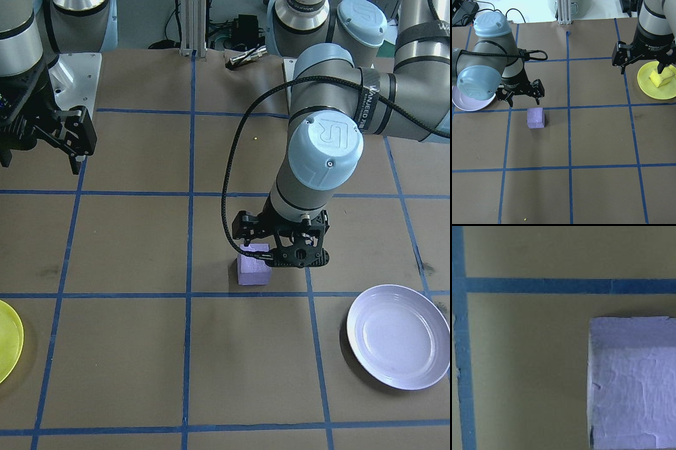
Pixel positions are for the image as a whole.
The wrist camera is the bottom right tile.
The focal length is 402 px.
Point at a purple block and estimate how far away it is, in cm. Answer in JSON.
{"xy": [643, 383], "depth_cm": 21.5}
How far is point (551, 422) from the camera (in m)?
0.285
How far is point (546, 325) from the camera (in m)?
0.264
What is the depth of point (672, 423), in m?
0.221
